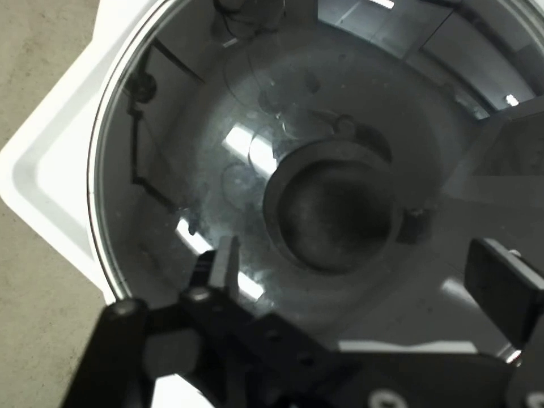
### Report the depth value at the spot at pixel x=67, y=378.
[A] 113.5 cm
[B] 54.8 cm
A

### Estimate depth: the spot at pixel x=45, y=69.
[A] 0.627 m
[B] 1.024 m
B

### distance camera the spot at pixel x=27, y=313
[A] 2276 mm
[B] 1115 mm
B

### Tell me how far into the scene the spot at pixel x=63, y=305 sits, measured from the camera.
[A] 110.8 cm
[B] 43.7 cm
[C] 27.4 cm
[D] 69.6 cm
A

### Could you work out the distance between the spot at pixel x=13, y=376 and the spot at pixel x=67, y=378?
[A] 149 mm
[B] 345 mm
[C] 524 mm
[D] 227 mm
A

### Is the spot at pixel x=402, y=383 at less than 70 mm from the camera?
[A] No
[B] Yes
A

